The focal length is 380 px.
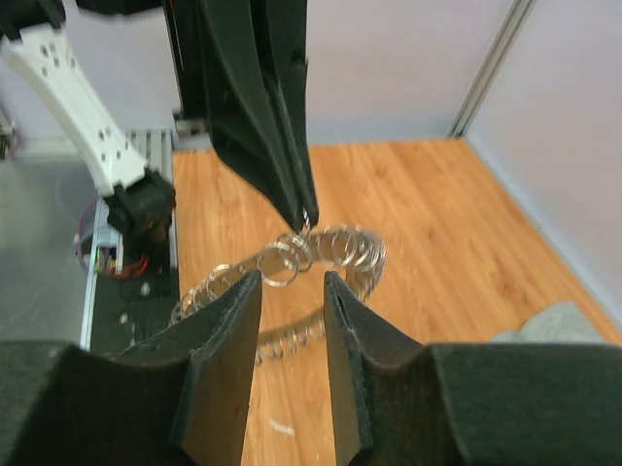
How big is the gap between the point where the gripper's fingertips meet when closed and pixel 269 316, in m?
0.44

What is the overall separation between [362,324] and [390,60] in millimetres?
835

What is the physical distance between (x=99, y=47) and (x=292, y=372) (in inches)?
24.81

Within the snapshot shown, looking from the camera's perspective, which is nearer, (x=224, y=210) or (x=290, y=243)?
(x=290, y=243)

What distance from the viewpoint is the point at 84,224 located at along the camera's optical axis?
0.63 m

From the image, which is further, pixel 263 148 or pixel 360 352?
pixel 263 148

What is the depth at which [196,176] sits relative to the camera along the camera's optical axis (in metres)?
0.74

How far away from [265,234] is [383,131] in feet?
1.54

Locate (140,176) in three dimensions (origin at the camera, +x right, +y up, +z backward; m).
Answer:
(-0.224, 0.073, -0.503)

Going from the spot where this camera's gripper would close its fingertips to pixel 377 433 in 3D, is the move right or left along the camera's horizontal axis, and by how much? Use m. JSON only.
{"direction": "right", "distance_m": 0.017}

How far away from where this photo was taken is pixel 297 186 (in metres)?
0.19

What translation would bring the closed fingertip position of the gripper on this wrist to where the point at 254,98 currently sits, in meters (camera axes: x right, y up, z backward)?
(-0.019, 0.081, -0.028)

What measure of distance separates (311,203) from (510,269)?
2.084 feet

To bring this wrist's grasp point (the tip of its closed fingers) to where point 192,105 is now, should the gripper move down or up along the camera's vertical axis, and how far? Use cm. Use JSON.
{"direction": "up", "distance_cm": 9.1}

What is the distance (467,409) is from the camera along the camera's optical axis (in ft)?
0.10

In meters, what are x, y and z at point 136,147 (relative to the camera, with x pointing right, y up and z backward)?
(-0.350, 0.170, -0.767)

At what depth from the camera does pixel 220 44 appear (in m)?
0.17

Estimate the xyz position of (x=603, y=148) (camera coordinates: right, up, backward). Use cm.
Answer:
(51.9, 14.5, -65.9)

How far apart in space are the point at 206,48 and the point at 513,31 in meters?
0.87

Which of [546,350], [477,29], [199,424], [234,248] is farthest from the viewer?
[477,29]

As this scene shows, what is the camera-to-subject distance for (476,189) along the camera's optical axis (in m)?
0.83

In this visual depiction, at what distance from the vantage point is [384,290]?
0.63 m

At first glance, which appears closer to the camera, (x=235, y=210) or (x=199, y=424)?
(x=199, y=424)

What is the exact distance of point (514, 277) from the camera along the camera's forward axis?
0.68 m

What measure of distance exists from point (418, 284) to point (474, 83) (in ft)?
1.85

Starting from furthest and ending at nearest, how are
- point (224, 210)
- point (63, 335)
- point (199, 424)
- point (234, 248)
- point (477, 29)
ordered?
point (477, 29)
point (224, 210)
point (234, 248)
point (63, 335)
point (199, 424)

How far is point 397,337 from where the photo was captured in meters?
0.08
